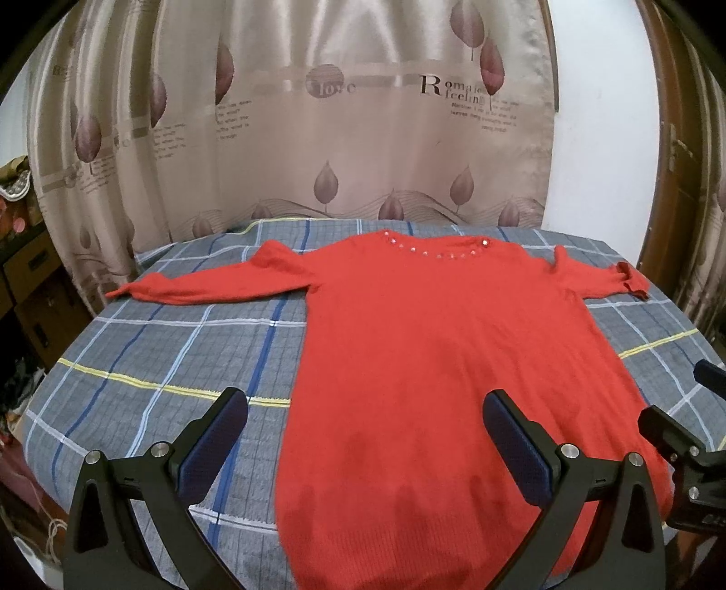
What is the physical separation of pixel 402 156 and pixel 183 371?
1.694 ft

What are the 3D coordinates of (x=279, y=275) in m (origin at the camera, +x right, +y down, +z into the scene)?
(-0.122, -0.044, 0.391)

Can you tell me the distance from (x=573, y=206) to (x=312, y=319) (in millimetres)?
692

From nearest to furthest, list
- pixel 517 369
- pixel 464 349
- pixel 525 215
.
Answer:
pixel 517 369 < pixel 464 349 < pixel 525 215

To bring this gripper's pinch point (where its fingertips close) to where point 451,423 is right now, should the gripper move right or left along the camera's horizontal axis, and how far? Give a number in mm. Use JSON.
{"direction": "right", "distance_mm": 68}

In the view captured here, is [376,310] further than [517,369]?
Yes

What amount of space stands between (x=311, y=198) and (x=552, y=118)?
1.917 ft

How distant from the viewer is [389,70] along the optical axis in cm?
38.3

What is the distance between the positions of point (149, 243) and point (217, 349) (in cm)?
52.0

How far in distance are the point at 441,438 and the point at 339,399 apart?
0.283 ft

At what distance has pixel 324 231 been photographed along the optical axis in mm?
536

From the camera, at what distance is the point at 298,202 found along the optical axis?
1.836ft

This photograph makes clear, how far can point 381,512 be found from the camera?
0.455 ft

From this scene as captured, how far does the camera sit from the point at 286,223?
55.0 centimetres

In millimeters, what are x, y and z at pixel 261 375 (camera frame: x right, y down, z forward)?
(-96, 65, 244)

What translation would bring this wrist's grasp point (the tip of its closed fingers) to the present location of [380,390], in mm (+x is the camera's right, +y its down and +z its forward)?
(14, 35, 95)

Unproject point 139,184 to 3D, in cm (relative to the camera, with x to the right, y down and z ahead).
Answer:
(-53.6, -29.1, 45.6)

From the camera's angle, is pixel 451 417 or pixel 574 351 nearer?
pixel 451 417

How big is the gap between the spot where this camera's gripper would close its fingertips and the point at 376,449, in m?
0.083

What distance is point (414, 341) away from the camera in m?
0.276

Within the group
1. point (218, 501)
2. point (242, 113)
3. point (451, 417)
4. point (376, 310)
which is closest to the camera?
point (218, 501)

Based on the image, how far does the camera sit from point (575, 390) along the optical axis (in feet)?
0.669

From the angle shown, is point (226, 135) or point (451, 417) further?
point (226, 135)

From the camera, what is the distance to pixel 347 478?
16.0cm

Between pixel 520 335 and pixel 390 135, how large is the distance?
430 mm

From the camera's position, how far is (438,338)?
278 millimetres

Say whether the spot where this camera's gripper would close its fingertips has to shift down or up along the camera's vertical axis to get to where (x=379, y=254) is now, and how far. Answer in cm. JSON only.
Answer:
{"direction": "up", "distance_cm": 11.8}
